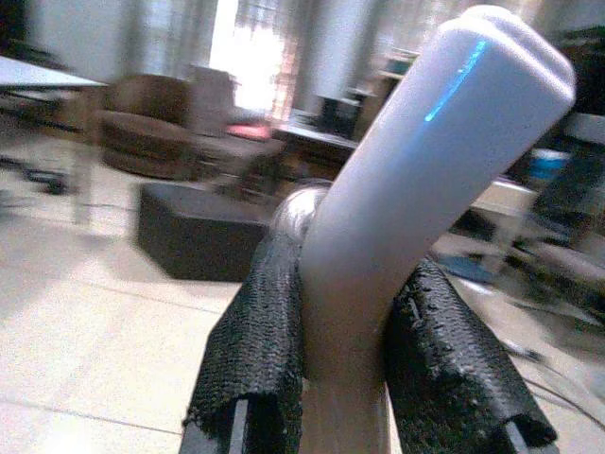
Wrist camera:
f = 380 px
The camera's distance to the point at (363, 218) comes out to 6.7 cm.
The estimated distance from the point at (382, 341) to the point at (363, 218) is 2.6 cm.
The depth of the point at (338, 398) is 7.9 cm.
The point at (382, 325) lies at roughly 7.3 cm from the camera.
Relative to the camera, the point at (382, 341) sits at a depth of 7.4 cm.
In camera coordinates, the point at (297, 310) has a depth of 6.6 cm.
